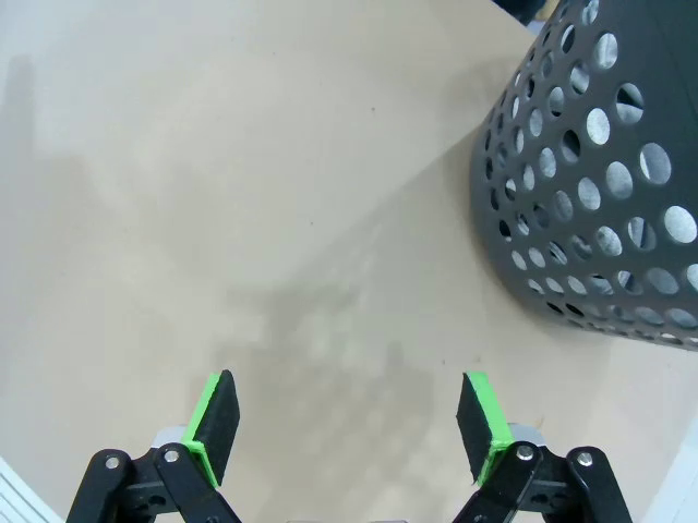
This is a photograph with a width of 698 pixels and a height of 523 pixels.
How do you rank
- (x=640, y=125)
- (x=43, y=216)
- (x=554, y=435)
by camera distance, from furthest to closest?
(x=554, y=435) > (x=43, y=216) > (x=640, y=125)

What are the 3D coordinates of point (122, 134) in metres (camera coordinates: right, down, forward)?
(-0.157, -0.095, 0.230)

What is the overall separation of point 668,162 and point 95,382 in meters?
0.307

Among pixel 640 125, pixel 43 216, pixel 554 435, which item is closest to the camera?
pixel 640 125

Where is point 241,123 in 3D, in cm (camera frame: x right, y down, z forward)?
(-7.3, -9.9, 24.5)

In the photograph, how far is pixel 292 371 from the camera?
0.232 meters

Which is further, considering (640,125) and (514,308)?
(514,308)

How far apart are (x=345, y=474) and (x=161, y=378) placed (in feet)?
0.425

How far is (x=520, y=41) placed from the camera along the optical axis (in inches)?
11.78

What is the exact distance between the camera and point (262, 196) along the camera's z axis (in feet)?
0.794

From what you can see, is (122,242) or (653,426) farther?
(653,426)

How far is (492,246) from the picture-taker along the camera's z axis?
0.820 ft

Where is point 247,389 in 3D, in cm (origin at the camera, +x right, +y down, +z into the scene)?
(-6.2, 7.1, 22.6)

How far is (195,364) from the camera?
0.729 ft

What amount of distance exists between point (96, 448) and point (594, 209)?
12.18 inches

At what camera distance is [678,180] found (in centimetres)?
9.2

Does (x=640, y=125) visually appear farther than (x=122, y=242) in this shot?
No

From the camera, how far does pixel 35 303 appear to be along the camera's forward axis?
0.673ft

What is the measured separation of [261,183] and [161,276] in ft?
0.280

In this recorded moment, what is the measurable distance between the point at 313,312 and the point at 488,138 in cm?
15.7

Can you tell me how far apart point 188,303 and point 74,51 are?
236mm

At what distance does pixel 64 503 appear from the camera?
191mm

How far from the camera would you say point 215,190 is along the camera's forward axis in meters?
0.237
